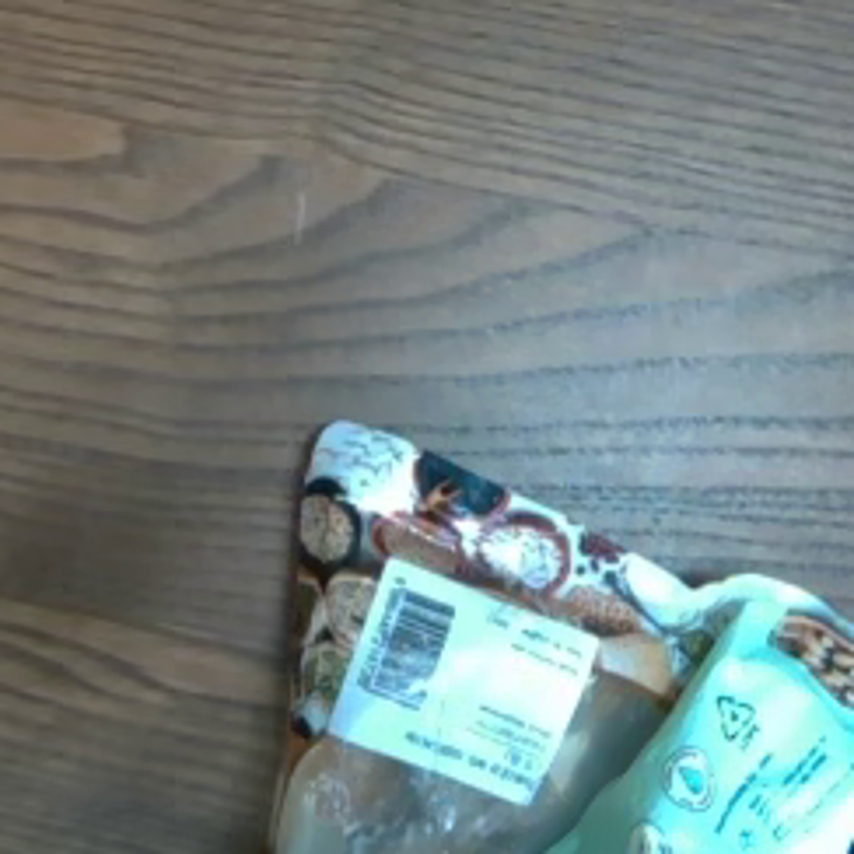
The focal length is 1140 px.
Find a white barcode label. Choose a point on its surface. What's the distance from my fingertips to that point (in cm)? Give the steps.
Where the fingertips would meet: pixel (281, 831), depth: about 9.5 cm
White barcode label: pixel (470, 670), depth: about 24.0 cm
Ahead = object depth - fingertip depth = 24.0 - 9.5 = 14.5 cm
Right of the fingertips: about 3.8 cm
Down from the fingertips: about 1.7 cm
Distance = sqrt(ahead^2 + right^2 + down^2) = sqrt(14.5^2 + 3.8^2 + 1.7^2) = 15.1 cm
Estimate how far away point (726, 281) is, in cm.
27.5
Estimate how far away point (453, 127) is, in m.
0.280
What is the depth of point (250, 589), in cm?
27.6
